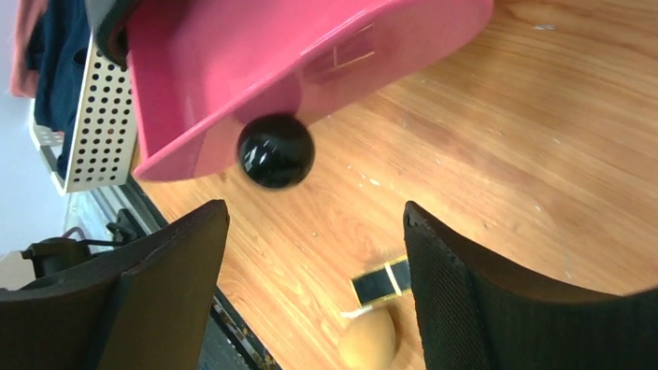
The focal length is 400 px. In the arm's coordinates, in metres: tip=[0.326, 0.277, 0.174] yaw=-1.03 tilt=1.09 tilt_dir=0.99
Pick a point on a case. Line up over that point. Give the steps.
Case: pixel (382, 283)
Spot straight below the gripper: (462, 197)
Error right in the picture: about -0.050 m
Error up in the picture: about -0.061 m
Picture right, in the arm's axes = (cos(yaw), sin(yaw)) = (cos(-1.03), sin(-1.03)) = (0.515, -0.857)
Picture up, in the arm's axes = (-sin(yaw), cos(yaw)) = (0.857, 0.515)
Move = error right * picture right + error up * picture up = -0.050 * (0.515, -0.857) + (-0.061) * (0.857, 0.515) = (-0.078, 0.011) m
Goal = tip + move = (0.326, 0.277) + (-0.078, 0.011) = (0.248, 0.288) m
Distance to move = sqrt((-0.078)^2 + 0.011^2) = 0.079 m
Lined up to begin with (within 0.02 m)? 0.079 >= 0.02, so no
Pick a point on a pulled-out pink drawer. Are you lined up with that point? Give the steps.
Pulled-out pink drawer: pixel (290, 19)
Spot straight below the gripper: (462, 197)
Error right in the picture: about -0.028 m
Error up in the picture: about 0.084 m
Picture right, in the arm's axes = (cos(yaw), sin(yaw)) = (cos(-1.03), sin(-1.03)) = (0.515, -0.857)
Picture up, in the arm's axes = (-sin(yaw), cos(yaw)) = (0.857, 0.515)
Move = error right * picture right + error up * picture up = -0.028 * (0.515, -0.857) + 0.084 * (0.857, 0.515) = (0.058, 0.067) m
Goal = tip + move = (0.326, 0.277) + (0.058, 0.067) = (0.384, 0.344) m
Distance to move = sqrt(0.058^2 + 0.067^2) = 0.089 m
Lined up (within 0.02 m)? 0.089 >= 0.02, so no
